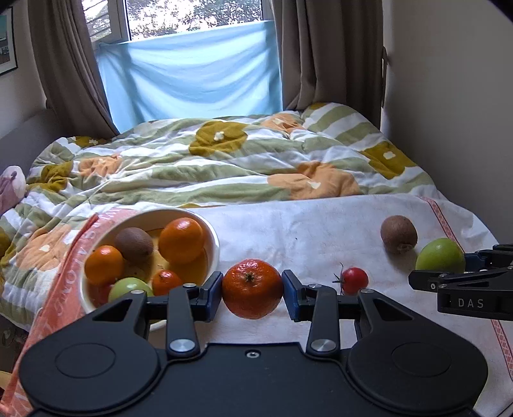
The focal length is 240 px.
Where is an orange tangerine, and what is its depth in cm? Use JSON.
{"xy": [253, 288], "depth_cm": 12.6}
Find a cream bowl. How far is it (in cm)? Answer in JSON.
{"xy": [211, 239], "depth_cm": 29.2}
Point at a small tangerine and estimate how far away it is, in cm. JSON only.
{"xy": [166, 282], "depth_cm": 24.2}
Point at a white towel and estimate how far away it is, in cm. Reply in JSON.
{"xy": [305, 231], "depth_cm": 33.6}
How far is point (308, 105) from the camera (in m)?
1.17
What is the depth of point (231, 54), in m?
1.18
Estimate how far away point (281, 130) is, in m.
1.03
